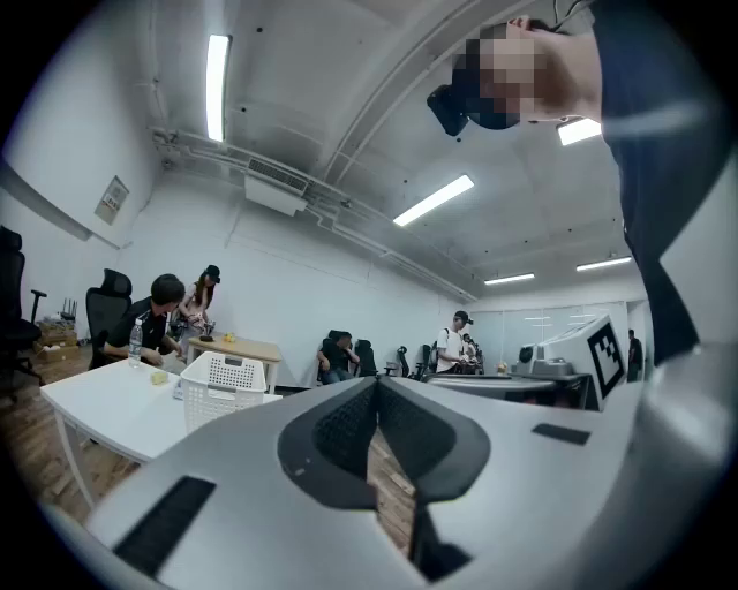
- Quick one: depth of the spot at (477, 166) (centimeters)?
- 202.6 cm
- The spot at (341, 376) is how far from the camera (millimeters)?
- 2372 mm
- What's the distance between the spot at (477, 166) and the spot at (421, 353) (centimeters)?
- 403.8 cm
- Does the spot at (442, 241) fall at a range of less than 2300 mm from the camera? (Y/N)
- N
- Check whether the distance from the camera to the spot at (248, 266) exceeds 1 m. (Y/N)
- Y
